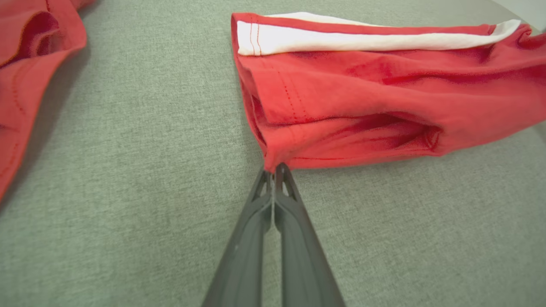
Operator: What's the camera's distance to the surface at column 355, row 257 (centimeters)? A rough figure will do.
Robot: 11 cm
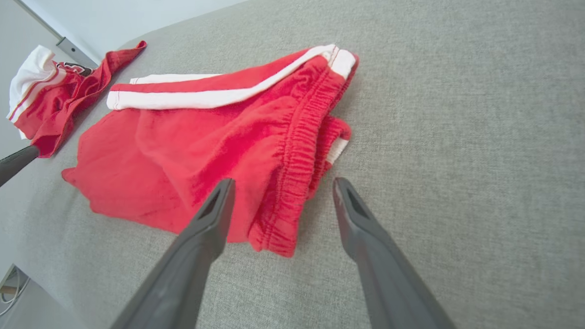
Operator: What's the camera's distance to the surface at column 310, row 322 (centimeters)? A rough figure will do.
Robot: 13 cm
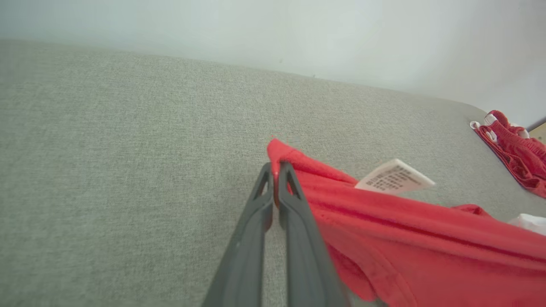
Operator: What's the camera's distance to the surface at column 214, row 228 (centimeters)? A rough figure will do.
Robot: 13 cm
